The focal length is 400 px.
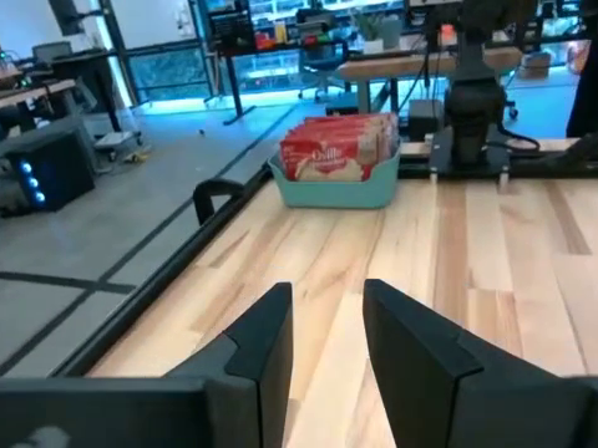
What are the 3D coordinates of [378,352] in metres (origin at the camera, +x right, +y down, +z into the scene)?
(0.018, 0.030, 0.092)

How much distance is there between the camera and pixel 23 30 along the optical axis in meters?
4.166

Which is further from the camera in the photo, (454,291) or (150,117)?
(150,117)

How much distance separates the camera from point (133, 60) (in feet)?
17.449

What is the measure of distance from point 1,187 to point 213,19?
263.8 centimetres

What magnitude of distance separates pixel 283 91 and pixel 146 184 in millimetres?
2297

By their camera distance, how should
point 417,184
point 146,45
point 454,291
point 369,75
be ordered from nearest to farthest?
point 454,291 < point 417,184 < point 369,75 < point 146,45

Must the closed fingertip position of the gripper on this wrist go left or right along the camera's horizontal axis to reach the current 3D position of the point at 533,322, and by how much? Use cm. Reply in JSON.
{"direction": "right", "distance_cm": 21.8}

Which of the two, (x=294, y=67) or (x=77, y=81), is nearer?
(x=77, y=81)

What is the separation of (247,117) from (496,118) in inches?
183.92

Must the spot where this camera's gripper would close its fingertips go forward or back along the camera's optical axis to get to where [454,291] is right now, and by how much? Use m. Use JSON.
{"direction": "forward", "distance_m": 0.333}

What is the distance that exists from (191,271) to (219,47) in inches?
171.27

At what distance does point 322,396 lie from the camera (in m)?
0.346

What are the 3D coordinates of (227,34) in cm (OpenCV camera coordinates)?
(-76.7, -202.5, 428.8)

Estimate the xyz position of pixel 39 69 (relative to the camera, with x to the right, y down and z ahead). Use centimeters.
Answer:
(-246.5, -147.1, 374.2)

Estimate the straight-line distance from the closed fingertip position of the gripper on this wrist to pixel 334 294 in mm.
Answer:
363

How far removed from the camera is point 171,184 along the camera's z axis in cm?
340.4

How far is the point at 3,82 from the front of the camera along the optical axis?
3306 millimetres

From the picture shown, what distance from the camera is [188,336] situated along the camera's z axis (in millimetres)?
436

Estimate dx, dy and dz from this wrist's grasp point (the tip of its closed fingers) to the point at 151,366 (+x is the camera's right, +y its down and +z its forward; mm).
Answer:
(-157, 125, 293)

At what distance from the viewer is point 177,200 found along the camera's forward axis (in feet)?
10.051

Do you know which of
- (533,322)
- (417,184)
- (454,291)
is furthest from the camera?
(417,184)

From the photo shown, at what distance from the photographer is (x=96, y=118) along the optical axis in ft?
16.732

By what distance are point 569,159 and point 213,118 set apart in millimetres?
4887

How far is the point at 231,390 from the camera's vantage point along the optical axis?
0.142 feet

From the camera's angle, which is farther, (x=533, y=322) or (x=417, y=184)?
(x=417, y=184)

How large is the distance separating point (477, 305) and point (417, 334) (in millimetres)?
387
